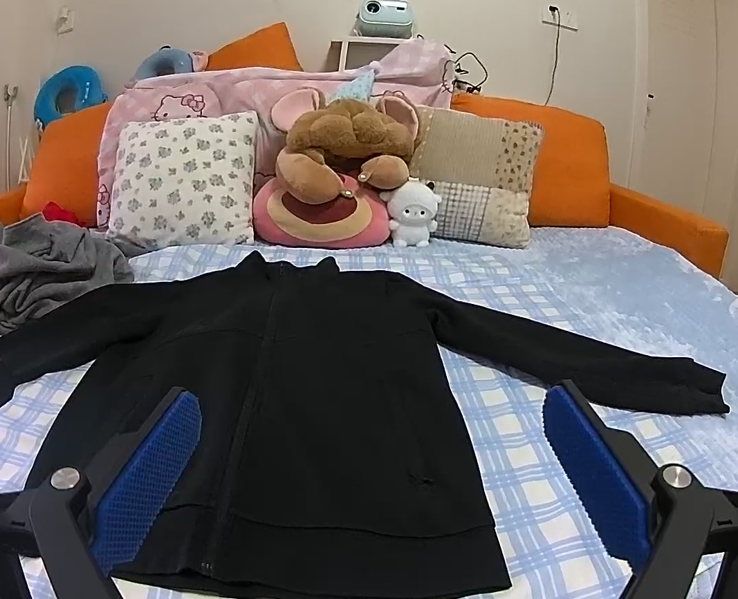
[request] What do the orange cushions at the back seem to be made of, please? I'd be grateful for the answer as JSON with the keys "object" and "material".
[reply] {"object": "orange cushions", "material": "fabric"}
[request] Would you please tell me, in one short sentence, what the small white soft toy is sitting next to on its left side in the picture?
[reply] It is sitting next to a pink cushion with a big open mouth design.
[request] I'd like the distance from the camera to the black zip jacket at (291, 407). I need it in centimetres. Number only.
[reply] 43.3
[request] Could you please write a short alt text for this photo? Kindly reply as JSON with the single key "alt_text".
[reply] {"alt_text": "A dark garment laid out on a checked bed cover between two gripper fingers, with cushions and soft toys behind it."}
